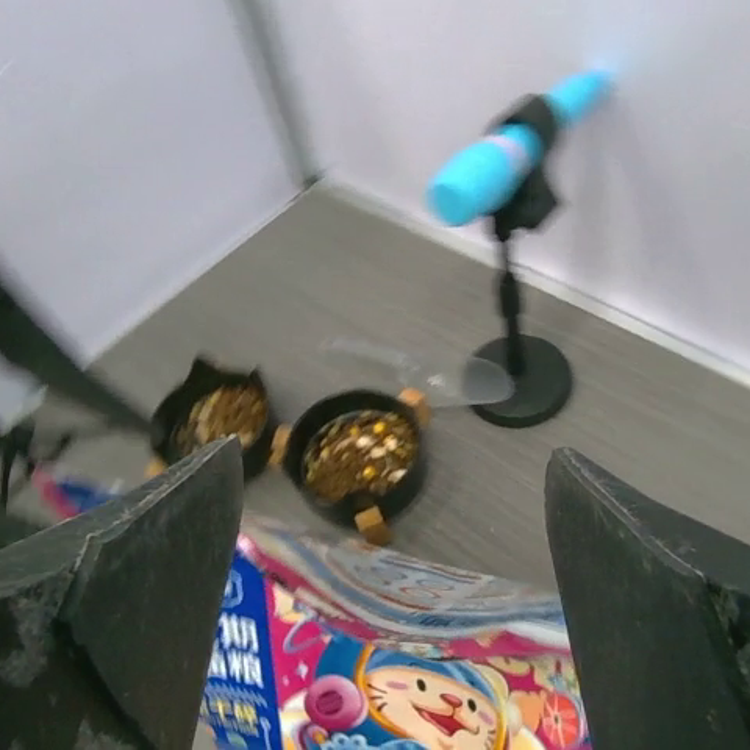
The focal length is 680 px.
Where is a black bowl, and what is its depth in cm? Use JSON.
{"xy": [346, 405], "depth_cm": 66.7}
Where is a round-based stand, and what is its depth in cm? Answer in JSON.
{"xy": [542, 386], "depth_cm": 66.4}
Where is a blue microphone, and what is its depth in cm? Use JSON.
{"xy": [488, 167], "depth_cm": 45.1}
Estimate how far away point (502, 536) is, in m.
0.592
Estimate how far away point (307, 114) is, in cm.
92.1
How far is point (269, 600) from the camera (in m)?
0.323
